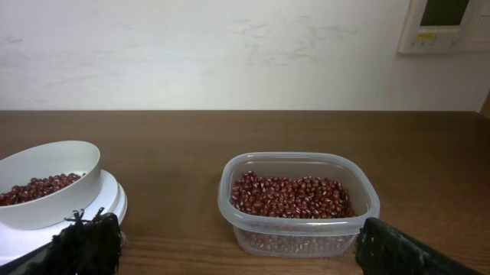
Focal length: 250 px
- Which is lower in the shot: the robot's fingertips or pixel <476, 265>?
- Pixel <476, 265>.
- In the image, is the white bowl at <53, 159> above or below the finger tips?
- Above.
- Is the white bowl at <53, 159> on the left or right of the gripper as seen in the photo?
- Left.
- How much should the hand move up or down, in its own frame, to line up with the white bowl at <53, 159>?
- 8.9 cm down.
